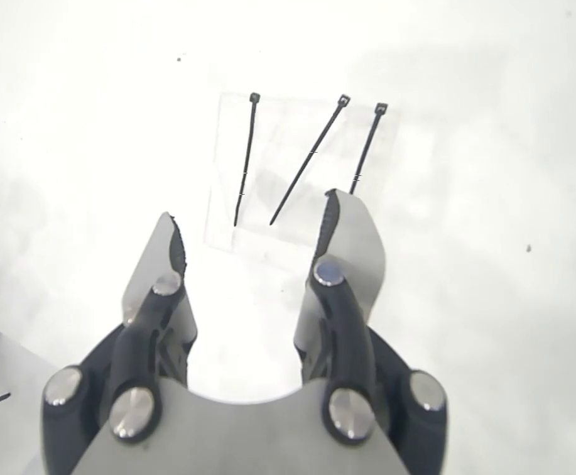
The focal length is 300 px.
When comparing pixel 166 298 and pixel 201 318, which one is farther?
pixel 201 318

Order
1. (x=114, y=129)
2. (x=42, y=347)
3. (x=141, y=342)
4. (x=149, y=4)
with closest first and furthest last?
(x=141, y=342), (x=149, y=4), (x=114, y=129), (x=42, y=347)

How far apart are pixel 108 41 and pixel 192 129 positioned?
9.9 centimetres

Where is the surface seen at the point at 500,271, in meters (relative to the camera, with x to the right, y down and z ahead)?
(0.120, 0.018, 0.180)

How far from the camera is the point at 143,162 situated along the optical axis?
21.6cm

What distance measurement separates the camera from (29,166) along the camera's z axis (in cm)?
25.0

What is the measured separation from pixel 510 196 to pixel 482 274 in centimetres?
4.6

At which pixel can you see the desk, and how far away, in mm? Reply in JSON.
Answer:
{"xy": [34, 28], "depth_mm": 204}

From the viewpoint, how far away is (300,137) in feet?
0.597

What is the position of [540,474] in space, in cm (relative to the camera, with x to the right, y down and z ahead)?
(15.7, 14.9, 20.9)

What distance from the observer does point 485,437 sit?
21.2cm

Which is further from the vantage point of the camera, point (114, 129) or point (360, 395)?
point (114, 129)

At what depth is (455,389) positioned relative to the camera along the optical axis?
20.7cm

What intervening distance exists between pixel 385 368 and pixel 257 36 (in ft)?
0.622

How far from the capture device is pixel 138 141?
0.212 meters

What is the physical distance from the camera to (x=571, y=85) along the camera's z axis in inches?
5.80

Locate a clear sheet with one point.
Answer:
[291,119]

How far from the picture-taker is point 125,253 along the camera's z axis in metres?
0.248

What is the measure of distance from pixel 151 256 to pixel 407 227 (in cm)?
15.4
